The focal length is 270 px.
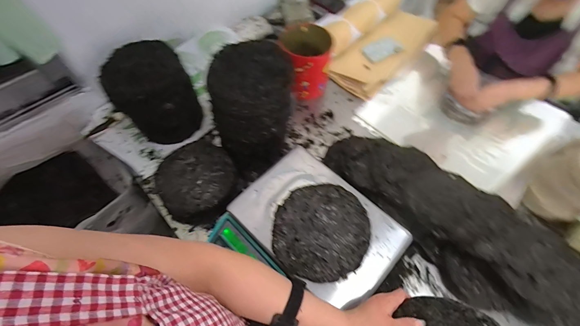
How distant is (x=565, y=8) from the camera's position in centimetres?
73.6

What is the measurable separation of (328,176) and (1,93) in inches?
41.32

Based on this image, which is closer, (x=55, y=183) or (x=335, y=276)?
(x=335, y=276)

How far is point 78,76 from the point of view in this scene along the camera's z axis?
88.8cm

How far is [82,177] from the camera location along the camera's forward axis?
92.9cm

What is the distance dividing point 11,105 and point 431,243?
1.346 m

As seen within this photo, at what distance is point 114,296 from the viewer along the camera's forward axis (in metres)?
0.196

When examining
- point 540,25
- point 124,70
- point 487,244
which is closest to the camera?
point 487,244

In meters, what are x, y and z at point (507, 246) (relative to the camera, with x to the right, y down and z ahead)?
(0.504, 0.193, 0.629)

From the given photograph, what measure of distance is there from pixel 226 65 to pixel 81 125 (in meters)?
0.736

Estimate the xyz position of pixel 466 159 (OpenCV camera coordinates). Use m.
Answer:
(0.522, -0.011, 0.802)

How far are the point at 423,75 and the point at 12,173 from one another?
1.492 m

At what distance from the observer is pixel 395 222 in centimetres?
59.3

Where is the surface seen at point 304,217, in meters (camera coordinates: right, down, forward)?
(0.031, 0.115, 0.567)

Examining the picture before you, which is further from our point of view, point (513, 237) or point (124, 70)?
point (124, 70)

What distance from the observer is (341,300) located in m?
0.520

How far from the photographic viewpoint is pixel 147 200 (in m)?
0.844

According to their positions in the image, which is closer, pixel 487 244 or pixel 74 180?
pixel 487 244

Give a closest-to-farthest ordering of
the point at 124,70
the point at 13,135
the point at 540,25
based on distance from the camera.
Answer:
the point at 124,70
the point at 540,25
the point at 13,135

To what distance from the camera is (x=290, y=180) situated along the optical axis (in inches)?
24.89

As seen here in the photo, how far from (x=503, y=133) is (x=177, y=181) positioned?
3.841 feet

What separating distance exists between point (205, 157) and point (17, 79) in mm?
640

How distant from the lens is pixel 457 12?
0.930 m
